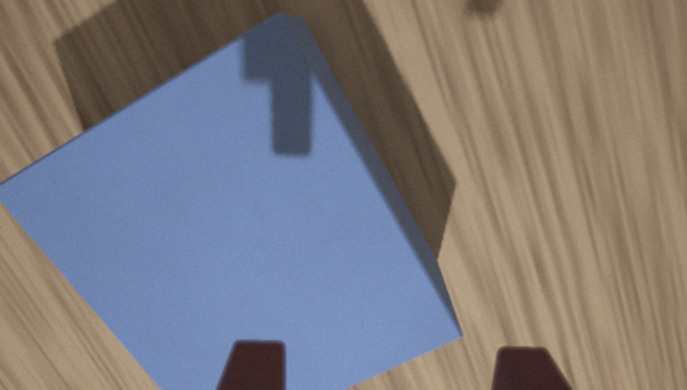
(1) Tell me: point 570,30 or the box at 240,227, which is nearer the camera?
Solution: The closer one is the box at 240,227.
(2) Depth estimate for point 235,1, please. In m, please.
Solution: Approximately 0.157 m.
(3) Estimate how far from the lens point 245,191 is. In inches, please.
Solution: It's roughly 5.0 in from the lens.
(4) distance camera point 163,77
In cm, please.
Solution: Point 163,77 sits about 16.7 cm away.
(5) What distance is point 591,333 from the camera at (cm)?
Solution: The depth is 20.0 cm.
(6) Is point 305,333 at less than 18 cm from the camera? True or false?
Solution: True
